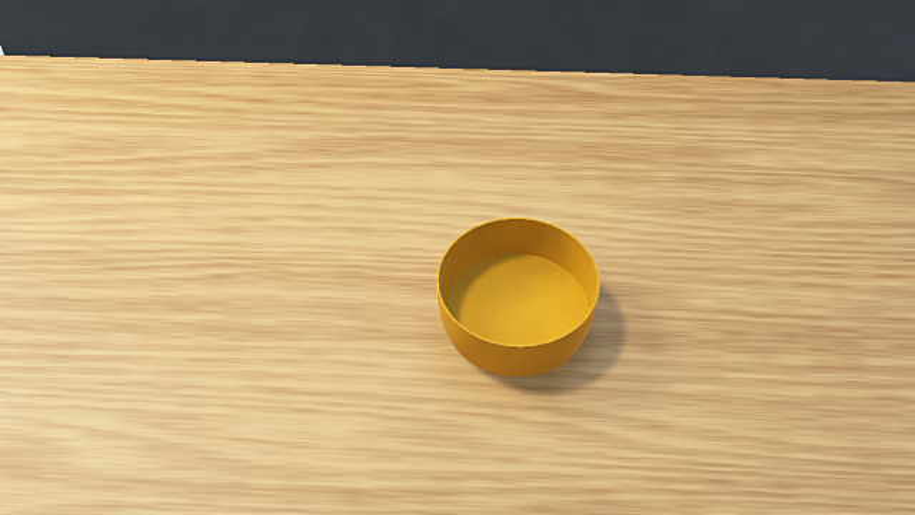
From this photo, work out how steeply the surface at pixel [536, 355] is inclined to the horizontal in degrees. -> 88
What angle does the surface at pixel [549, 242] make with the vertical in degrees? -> 4
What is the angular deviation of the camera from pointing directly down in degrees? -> 39
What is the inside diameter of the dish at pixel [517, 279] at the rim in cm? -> 12.0
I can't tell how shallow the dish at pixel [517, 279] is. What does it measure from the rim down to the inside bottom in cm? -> 4.0
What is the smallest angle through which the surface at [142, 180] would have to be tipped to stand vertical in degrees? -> 90
